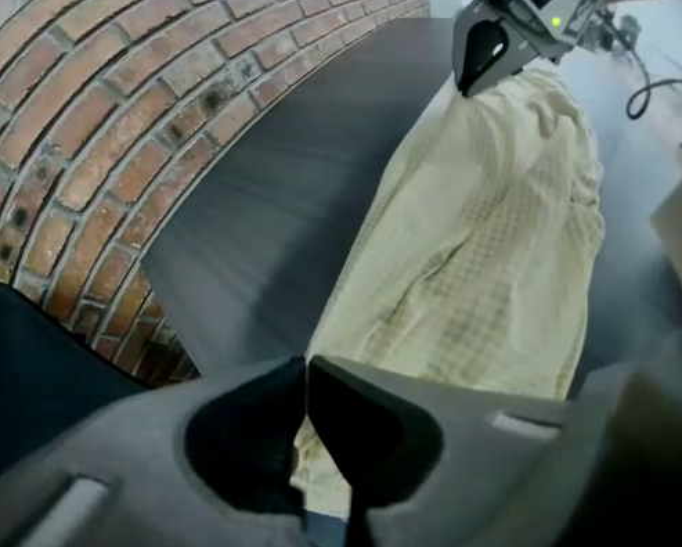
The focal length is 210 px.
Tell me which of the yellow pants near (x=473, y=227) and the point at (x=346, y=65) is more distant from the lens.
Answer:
the point at (x=346, y=65)
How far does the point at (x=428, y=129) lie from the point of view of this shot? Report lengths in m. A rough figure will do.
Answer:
approximately 0.21 m
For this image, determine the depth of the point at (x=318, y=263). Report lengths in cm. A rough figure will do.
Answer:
approximately 19 cm
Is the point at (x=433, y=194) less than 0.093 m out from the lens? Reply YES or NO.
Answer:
NO
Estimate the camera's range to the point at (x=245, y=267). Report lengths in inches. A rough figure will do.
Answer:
approximately 8 in
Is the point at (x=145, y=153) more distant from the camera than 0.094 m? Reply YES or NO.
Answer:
YES
